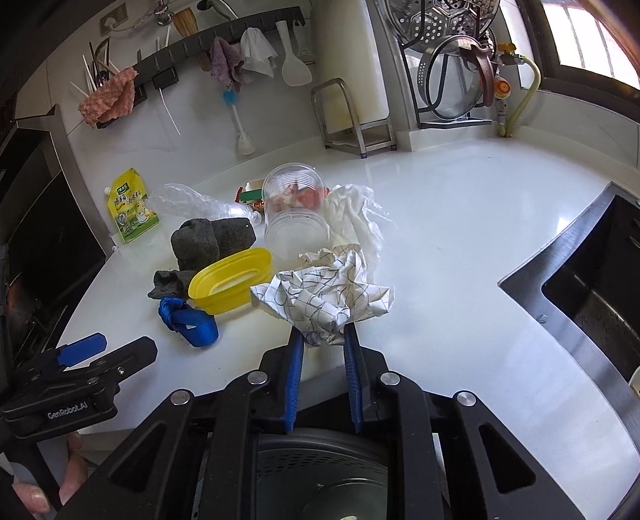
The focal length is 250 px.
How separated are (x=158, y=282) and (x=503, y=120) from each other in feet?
2.367

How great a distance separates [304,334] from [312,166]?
0.446 m

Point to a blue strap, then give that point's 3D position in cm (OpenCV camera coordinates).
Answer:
(189, 319), at (-9.7, 4.3, 16.3)

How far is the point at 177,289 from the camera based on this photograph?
8.18 inches

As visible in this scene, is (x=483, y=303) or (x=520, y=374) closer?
(x=520, y=374)

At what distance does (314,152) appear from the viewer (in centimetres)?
61.5

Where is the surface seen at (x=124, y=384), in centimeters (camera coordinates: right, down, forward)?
(-16.8, 10.3, 14.4)

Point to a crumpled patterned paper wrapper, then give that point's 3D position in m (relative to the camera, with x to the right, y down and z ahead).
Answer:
(321,295), at (0.001, 0.016, 0.111)

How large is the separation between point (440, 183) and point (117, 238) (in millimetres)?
782

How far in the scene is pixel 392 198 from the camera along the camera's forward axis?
27.5cm

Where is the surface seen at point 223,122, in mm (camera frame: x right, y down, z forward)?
(-241, -348, 524)

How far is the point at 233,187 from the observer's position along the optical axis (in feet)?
1.835

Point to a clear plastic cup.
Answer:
[292,212]

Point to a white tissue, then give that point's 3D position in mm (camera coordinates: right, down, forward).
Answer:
[355, 214], at (23, -30, 160)

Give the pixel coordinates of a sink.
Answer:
(597,289)

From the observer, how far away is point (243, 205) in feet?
0.912

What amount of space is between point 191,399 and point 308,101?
0.672 metres

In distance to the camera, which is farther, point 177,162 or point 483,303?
point 177,162

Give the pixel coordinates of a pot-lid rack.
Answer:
[451, 66]

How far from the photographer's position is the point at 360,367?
0.083 meters

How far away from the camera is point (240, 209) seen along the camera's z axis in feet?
0.884

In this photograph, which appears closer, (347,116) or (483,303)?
(483,303)

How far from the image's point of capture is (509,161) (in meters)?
0.306
